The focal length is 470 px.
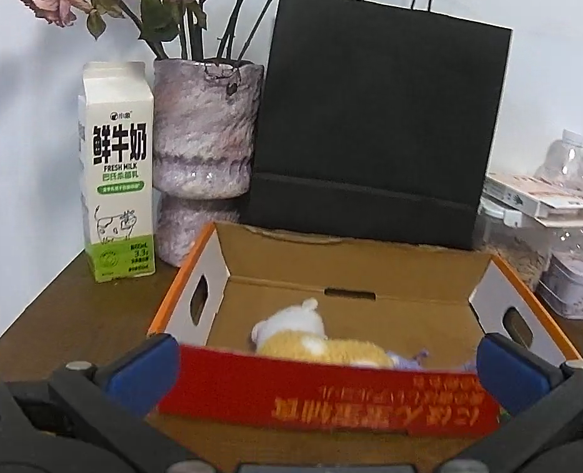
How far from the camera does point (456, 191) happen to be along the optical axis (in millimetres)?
481

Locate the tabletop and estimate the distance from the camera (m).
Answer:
(80, 306), 0.435 m

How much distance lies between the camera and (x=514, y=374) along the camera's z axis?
0.109 meters

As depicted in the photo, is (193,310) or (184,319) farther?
(193,310)

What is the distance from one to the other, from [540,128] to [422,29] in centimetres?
25.5

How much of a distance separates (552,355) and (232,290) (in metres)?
0.328

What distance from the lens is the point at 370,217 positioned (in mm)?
501

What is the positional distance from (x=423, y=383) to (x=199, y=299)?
208mm

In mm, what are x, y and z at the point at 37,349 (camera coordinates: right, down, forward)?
(-226, 101, 362)

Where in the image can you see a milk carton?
(119, 175)

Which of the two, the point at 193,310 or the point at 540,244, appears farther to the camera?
the point at 540,244

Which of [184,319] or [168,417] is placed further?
[184,319]

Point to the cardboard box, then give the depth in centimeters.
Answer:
(324, 409), 30.7 centimeters

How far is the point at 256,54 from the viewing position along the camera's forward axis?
55.8 centimetres

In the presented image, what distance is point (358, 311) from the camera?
495 millimetres

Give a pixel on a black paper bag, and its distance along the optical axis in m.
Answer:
(375, 131), 0.473 m

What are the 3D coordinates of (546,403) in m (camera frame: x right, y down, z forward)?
(0.048, 0.032, 0.075)

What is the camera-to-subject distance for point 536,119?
0.559m

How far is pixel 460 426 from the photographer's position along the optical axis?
1.030 feet

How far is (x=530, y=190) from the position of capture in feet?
1.611

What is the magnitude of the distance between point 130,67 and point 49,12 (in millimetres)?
127
